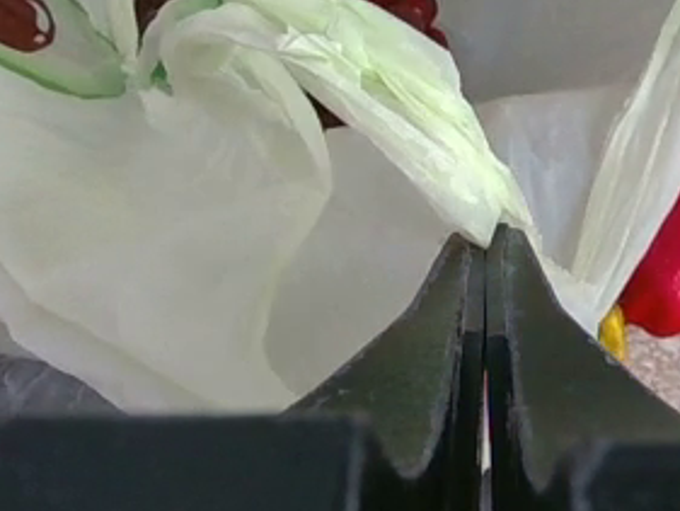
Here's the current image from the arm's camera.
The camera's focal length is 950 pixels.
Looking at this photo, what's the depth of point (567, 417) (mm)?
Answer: 80 millimeters
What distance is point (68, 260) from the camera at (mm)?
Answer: 235 millimeters
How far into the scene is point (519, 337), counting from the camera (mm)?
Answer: 100 millimeters
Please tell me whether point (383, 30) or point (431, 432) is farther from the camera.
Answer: point (383, 30)
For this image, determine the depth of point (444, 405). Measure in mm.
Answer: 84 millimeters
